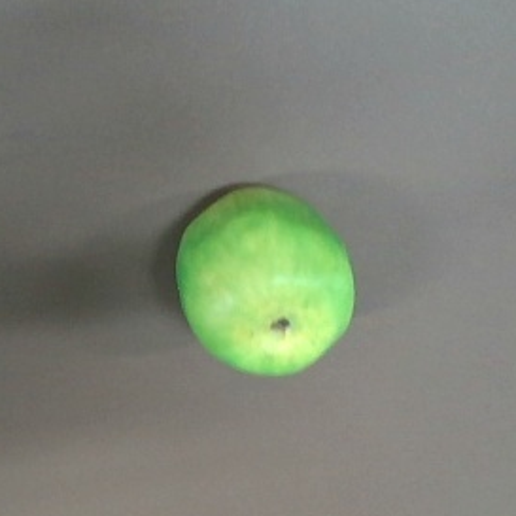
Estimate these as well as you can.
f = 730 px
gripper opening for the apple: 76 mm
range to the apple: 301 mm
